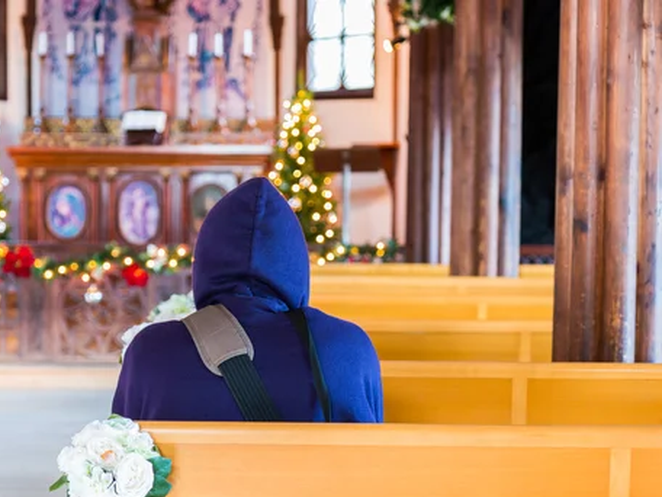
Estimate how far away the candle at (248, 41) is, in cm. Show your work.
Edge pixels: (248, 28), (248, 57)
Actual span ≈ 38.1 cm
Span in the image = 57 - 28 = 29 px
Focal length ≈ 1200 px
Distance = focal length × actual span / span in the image = 1200 × 38.1 / 29 = 1576.6 cm
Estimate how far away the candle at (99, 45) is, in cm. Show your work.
Edge pixels: (100, 31), (100, 57)
Actual span ≈ 36.8 cm
Span in the image = 57 - 31 = 26 px
Distance = focal length × actual span / span in the image = 1200 × 36.8 / 26 = 1698.5 cm
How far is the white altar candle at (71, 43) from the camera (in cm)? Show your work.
Edge pixels: (70, 30), (70, 56)
Actual span ≈ 35.4 cm
Span in the image = 56 - 30 = 26 px
Distance = focal length × actual span / span in the image = 1200 × 35.4 / 26 = 1633.8 cm
